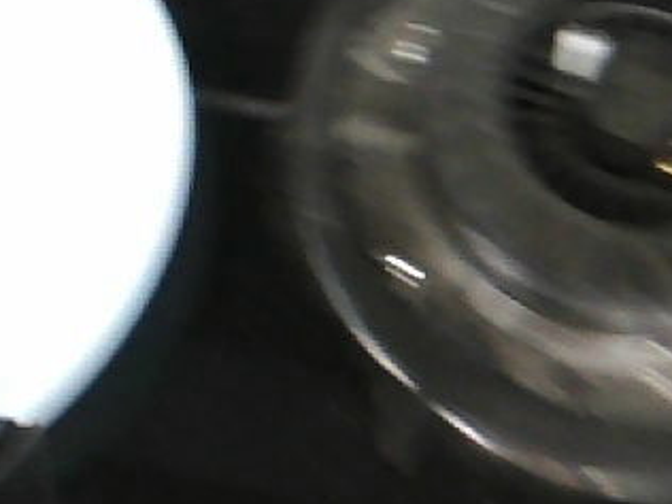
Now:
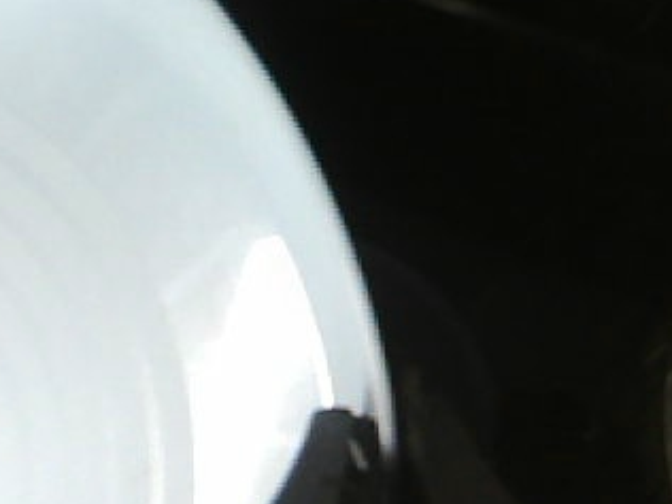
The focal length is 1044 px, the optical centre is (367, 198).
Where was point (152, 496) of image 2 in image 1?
out of view
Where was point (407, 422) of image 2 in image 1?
on the gripper
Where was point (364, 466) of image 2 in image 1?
on the gripper
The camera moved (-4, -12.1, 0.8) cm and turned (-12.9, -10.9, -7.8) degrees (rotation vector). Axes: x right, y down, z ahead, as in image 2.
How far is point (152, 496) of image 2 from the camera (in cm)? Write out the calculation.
Match in image 1: out of view, so can't triangulate
Depth ≈ 14.3 cm
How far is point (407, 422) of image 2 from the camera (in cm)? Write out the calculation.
Match in image 1: it moves with the camera, so can't triangulate
Depth ≈ 10.4 cm
